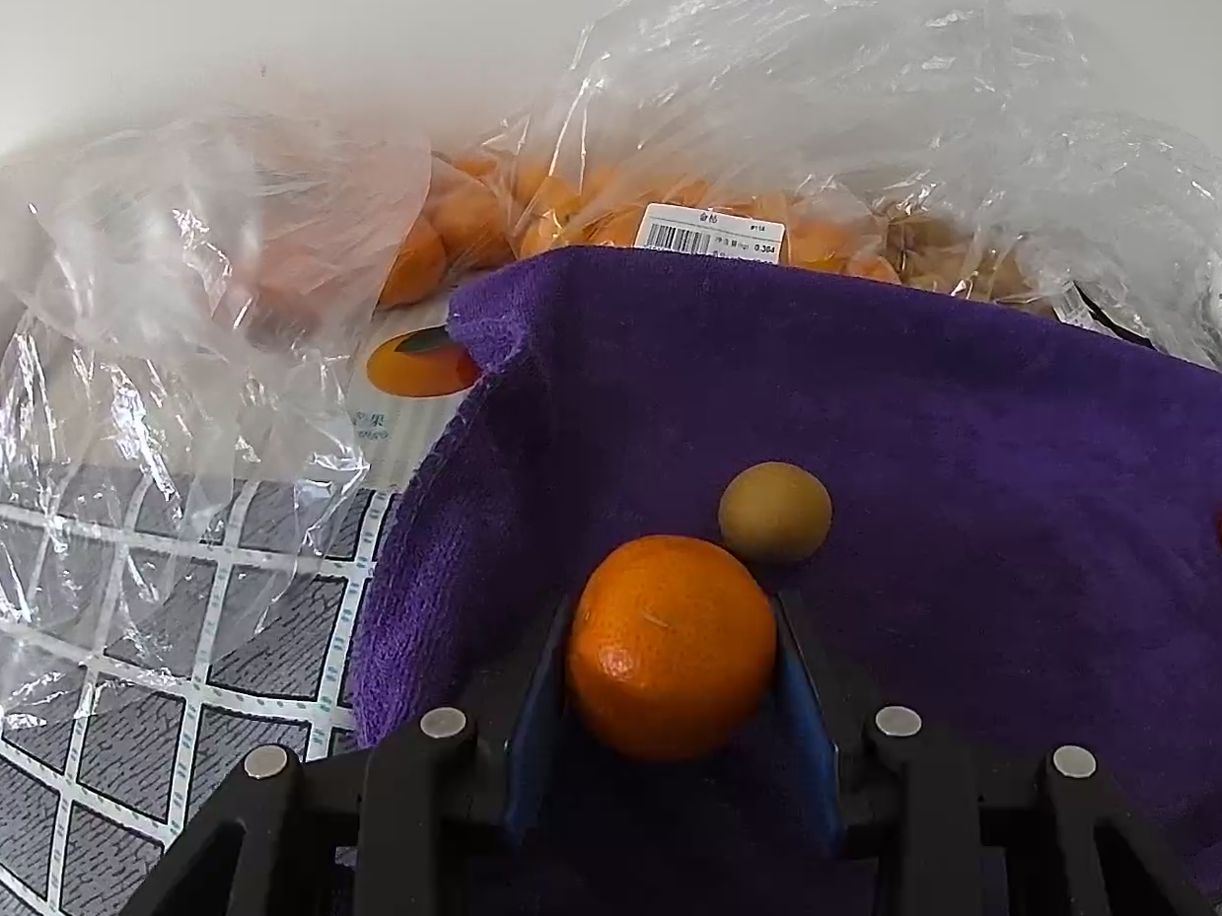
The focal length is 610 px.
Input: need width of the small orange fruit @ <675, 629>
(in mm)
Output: 35 mm.
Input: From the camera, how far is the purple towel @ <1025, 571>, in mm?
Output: 158 mm.
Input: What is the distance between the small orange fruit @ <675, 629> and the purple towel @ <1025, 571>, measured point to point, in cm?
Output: 12.4 cm.
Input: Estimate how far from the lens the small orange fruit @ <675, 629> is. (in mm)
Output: 96 mm.
